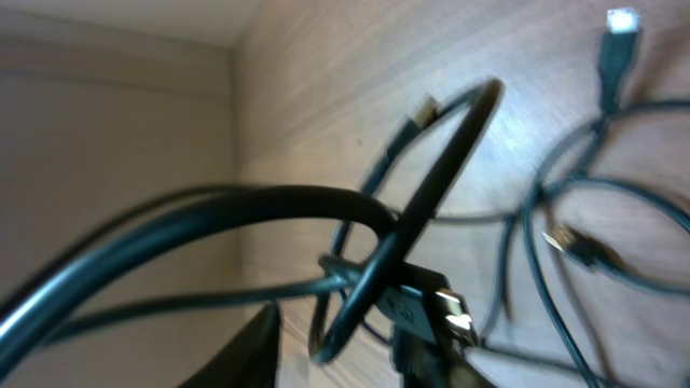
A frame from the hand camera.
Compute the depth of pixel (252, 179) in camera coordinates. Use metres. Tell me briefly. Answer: Its depth is about 0.716 meters.
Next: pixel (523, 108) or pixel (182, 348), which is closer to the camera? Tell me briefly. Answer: Closer: pixel (523, 108)
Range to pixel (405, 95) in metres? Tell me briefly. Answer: That's 0.330 meters.
